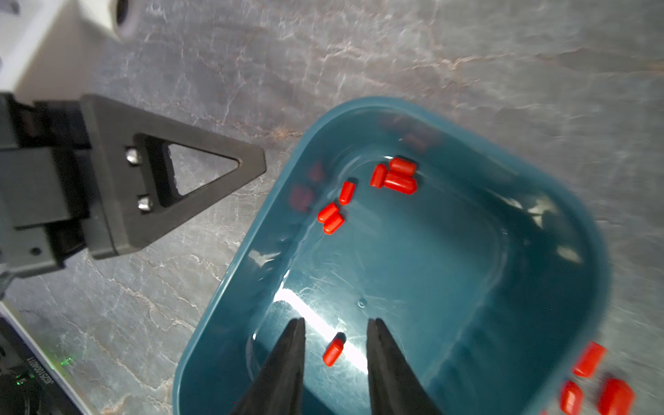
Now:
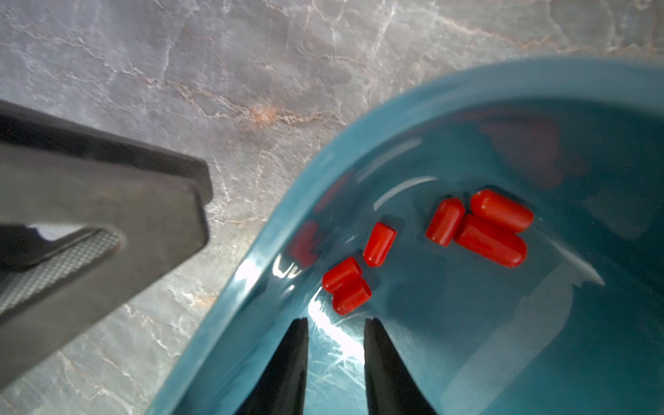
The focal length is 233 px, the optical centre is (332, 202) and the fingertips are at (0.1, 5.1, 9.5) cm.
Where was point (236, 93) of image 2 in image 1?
[266, 123]
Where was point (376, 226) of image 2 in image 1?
[344, 183]
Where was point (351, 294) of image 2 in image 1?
[332, 220]
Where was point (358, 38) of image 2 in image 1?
[328, 91]
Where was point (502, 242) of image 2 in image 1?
[402, 180]
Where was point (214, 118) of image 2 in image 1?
[254, 137]
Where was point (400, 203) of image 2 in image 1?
[356, 170]
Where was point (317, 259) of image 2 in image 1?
[312, 204]
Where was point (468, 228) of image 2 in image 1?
[387, 177]
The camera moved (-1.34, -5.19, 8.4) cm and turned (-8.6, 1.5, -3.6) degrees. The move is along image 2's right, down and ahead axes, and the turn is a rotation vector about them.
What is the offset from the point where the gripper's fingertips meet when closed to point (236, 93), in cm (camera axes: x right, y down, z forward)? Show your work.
Same point in image 1: (266, 123)
Lens distortion: small
With the camera's turn undone = (266, 123) rotated by (8.6, -1.5, 3.6) degrees = (261, 76)
Parallax in x = 261 − 236 = 25 px
Pixels from centre = 261 − 332 = -71 px
Depth = (focal length × move right − pixels from centre × move ahead) / parallax = (233 × (-1.34) − (-71) × 8.4) / 25 = (-312.22 − (-596.4)) / 25 = 284.18 / 25 = 11.4 cm
Right of the camera ≈ -4.7 cm
Down from the camera ≈ -5.0 cm
From the fingertips = (right, down, depth) − fingertips = (-4.7, -5.0, 11.4) − (0.1, 5.1, 9.5) = (-4.8, -10.1, 1.9) cm
Between the fingers? no
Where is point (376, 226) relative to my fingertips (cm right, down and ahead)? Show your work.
Same point in image 1: (344, 183)
Lens distortion: small
With the camera's turn undone = (344, 183) rotated by (8.6, -1.5, 3.6) degrees = (340, 148)
Parallax in y = 148 − 226 = -78 px
Pixels from centre = 148 − 202 = -54 px
Depth = (focal length × move down − pixels from centre × move ahead) / parallax = (233 × (-5.19) − (-54) × 8.4) / (-78) = (-1209.27 − (-453.6)) / (-78) = -755.67 / (-78) = 9.7 cm
Right of the camera = (x − centre x) × depth / focal length = (376 − 332) × 9.7 / 233 = 1.8 cm
Down from the camera = (y − centre y) × depth / focal length = (226 − 202) × 9.7 / 233 = 1.0 cm
From the fingertips = (right, down, depth) − fingertips = (1.8, 1.0, 9.7) − (0.1, 5.1, 9.5) = (1.7, -4.1, 0.2) cm
Between the fingers? no
